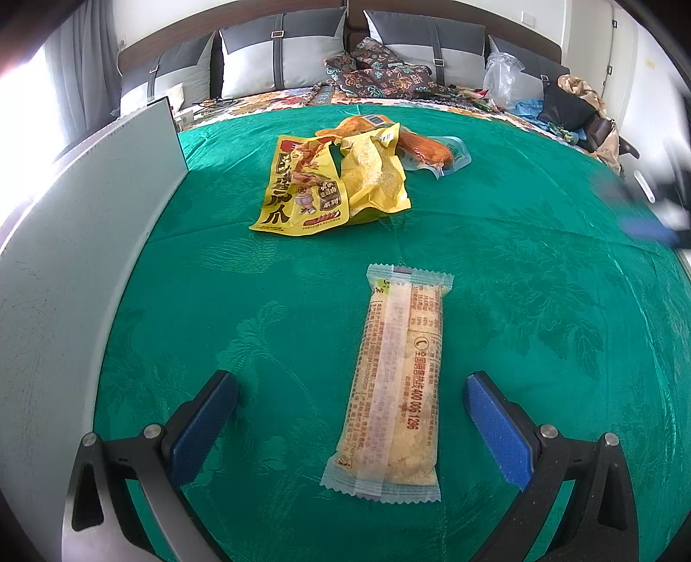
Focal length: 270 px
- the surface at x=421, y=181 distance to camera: 21 centimeters.
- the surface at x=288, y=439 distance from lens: 10 centimeters.
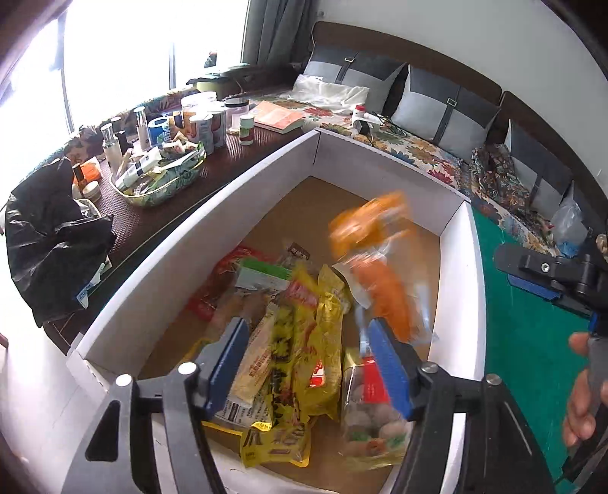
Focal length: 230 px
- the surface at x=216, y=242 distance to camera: 26 centimeters.
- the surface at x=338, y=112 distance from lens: 103 centimeters.
